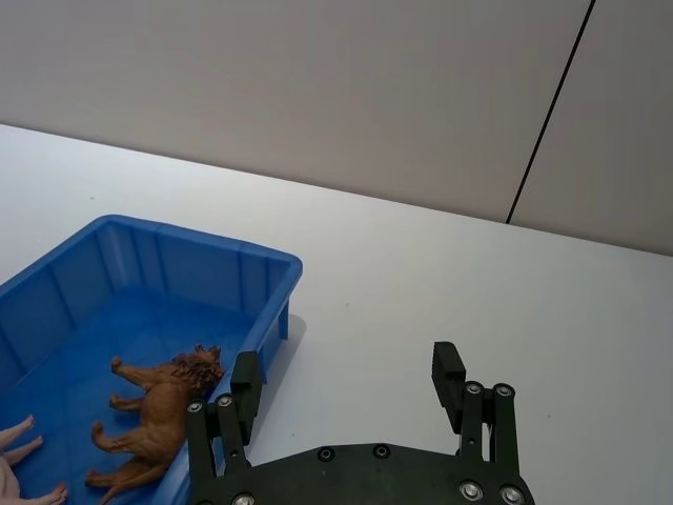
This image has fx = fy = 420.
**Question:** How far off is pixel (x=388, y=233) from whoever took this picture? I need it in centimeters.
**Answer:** 49.3

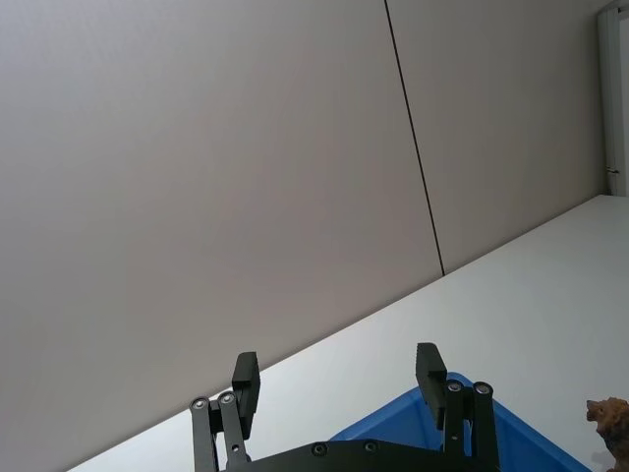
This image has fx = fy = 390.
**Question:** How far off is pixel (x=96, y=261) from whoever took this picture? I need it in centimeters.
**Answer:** 47.0

